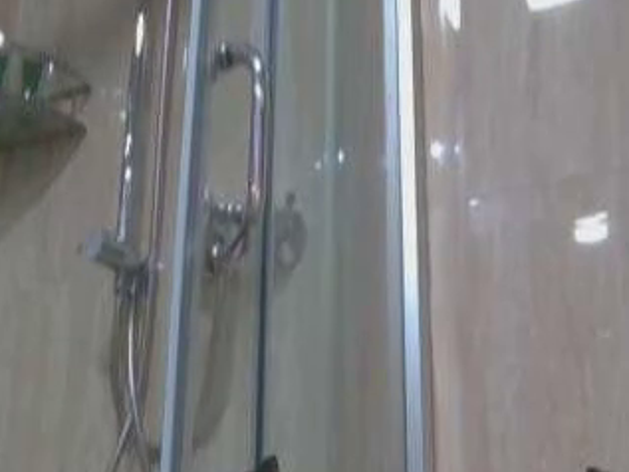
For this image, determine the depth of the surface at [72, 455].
107.6 centimeters
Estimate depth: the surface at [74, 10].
134.8 centimeters
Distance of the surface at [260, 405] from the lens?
51.3 centimeters
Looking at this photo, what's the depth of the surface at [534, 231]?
85.8 centimeters
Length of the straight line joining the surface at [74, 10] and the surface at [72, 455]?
65.5 centimeters
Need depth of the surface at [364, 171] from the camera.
96.5 centimeters
